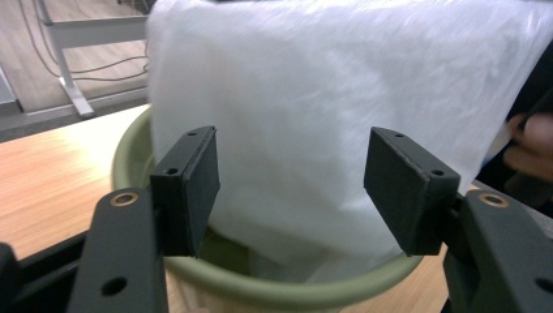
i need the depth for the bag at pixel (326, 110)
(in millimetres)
Close to 165 millimetres.
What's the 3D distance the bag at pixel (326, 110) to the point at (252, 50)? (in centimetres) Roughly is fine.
My estimate is 6 centimetres.
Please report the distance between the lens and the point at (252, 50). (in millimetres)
163 millimetres from the camera.
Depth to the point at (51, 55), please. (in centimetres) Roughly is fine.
The depth is 197 centimetres.
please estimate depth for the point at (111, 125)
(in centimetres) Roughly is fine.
I'd estimate 52 centimetres.
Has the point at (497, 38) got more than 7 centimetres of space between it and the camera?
Yes
